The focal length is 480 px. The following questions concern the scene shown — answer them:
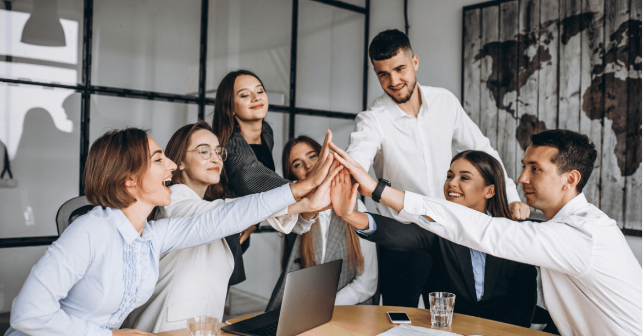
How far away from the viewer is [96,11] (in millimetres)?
3182

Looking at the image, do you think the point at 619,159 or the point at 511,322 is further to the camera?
the point at 619,159

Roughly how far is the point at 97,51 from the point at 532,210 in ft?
10.3

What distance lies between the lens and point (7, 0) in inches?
113

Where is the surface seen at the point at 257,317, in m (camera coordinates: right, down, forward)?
(-0.21, 0.48, 1.56)

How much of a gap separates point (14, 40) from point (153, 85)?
2.82 feet

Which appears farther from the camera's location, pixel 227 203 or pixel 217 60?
pixel 217 60

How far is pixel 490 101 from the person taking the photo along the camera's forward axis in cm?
362

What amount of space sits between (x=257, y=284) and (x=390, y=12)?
8.80ft

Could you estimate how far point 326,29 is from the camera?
4.35 m

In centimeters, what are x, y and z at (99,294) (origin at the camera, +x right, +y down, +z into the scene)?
(-65, 37, 141)

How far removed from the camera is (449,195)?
227 centimetres

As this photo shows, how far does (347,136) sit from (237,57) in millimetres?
1285

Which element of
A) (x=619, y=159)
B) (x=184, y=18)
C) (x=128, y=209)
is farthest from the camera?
(x=184, y=18)

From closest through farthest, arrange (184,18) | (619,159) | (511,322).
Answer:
(511,322), (619,159), (184,18)

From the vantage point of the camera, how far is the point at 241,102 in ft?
7.54

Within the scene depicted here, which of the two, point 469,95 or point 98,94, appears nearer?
point 98,94

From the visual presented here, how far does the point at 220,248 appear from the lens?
1893mm

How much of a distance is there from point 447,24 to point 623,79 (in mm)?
1447

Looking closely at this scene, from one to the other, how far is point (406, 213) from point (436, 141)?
110cm

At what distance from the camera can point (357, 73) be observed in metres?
4.59

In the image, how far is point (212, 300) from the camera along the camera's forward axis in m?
1.84

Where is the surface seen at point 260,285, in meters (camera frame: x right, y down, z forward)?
(-0.50, 0.96, 3.96)
